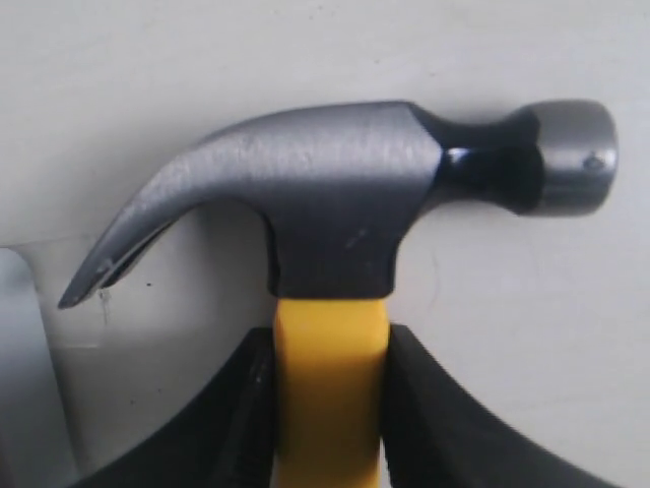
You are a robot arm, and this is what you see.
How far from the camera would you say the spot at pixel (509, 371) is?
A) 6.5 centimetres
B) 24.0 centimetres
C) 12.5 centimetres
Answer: C
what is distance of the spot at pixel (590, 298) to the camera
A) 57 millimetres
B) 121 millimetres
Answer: B
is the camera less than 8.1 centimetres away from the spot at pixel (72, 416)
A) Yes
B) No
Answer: B
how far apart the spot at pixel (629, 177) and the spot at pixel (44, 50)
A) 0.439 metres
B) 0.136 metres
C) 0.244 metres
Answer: B
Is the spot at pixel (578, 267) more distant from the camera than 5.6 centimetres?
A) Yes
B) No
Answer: A
